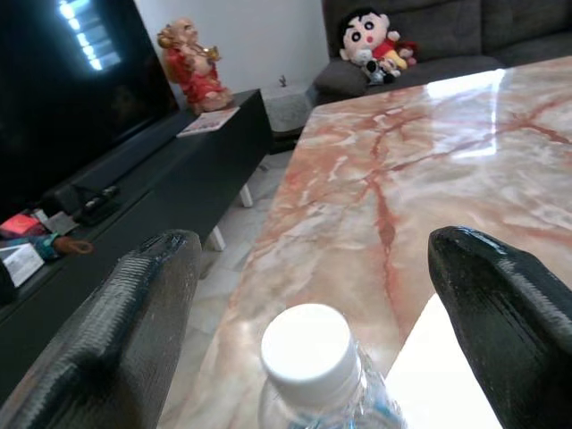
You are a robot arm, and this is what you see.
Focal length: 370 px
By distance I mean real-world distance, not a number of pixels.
[request] The spot at <471, 153> is how far from the spot at <98, 242>?
[reply] 87.2 centimetres
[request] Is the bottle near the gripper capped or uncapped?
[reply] The bottle is capped.
[request] Between the spot at <529, 266> and the white cap at <303, 343>, what's the distance?
[reply] 6.7 centimetres
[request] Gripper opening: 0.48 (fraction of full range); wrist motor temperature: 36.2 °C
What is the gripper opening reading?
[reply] 0.48 of full range
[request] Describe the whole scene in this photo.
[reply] Two dark gripper fingers reach over a glossy marble-patterned table, with a white-capped clear bottle between them. To the left, a long dark cabinet holds a large screen, a red and gold figurine and some small items. A dark sofa with a cartoon-like plush doll on it is in the background.
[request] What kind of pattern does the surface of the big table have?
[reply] A pinkish-brown and white marble pattern
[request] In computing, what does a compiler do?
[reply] It translates source code written by a programmer into another form, often machine code, that a computer can run.
